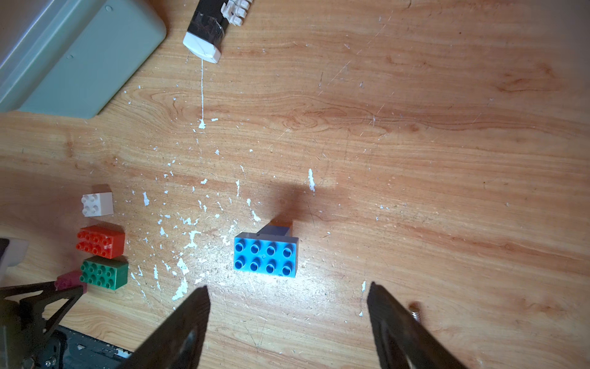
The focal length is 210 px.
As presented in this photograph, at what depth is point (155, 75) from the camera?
1.022 feet

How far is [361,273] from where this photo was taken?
0.261 meters

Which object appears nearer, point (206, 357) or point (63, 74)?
point (63, 74)

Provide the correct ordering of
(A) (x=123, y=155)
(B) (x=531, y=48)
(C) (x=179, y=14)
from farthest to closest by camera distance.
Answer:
(A) (x=123, y=155)
(C) (x=179, y=14)
(B) (x=531, y=48)

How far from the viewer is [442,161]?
242mm

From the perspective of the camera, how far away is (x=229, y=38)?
28.9cm

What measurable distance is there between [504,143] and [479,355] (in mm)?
228

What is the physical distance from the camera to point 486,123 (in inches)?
9.19

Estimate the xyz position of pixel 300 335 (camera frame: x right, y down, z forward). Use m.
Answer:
(0.015, 0.194, 0.277)

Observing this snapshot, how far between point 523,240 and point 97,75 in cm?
55.0

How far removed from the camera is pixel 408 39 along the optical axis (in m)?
0.247

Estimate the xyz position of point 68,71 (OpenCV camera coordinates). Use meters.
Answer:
(-0.263, -0.120, 0.246)

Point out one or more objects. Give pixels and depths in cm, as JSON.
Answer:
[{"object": "part-built spoon", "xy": [266, 257], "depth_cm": 20.4}]

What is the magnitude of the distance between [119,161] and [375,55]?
0.399 meters

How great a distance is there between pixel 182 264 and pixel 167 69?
273 mm

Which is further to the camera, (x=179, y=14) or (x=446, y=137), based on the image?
(x=179, y=14)

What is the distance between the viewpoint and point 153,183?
0.316 m

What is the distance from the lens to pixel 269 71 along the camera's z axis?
0.279 metres
